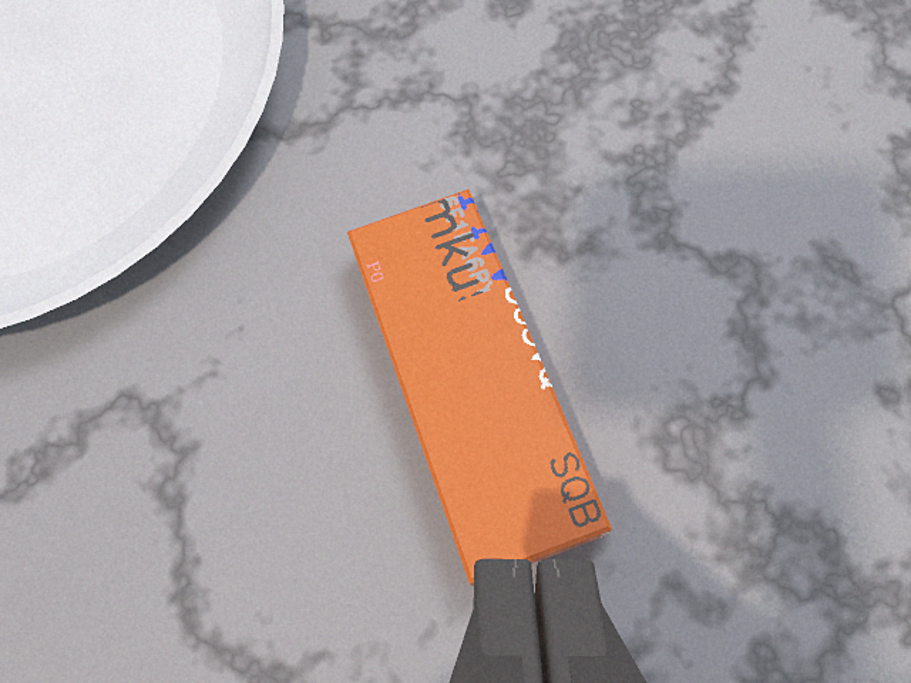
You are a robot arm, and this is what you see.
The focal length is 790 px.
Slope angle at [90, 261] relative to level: 31 deg
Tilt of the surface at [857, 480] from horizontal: 0 deg
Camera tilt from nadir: 20 deg
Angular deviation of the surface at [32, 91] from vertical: 90 deg
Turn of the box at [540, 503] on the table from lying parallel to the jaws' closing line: 70 deg
